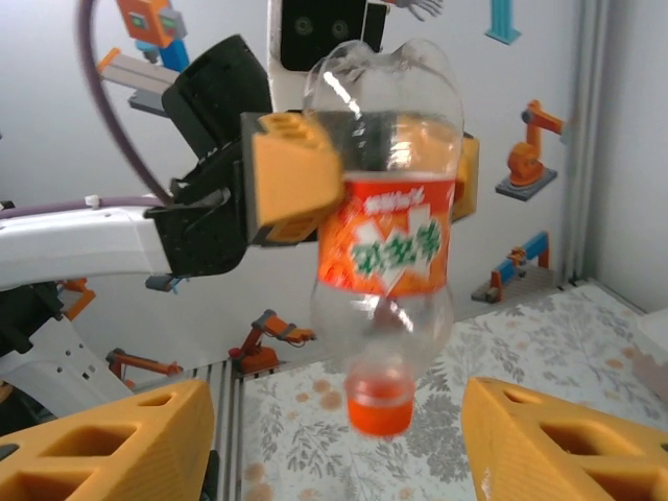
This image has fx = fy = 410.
Which way should you move, and how far in each direction, so you point directly at the labelled bottle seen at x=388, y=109 (cm)? Format: JSON Positive means left and down. Answer: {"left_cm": -1.8, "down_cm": -5.3}
Along the line the hand is pointing, how far ahead of the fingertips does the labelled bottle lie (cm)? Format: JSON Answer: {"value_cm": 7.9}
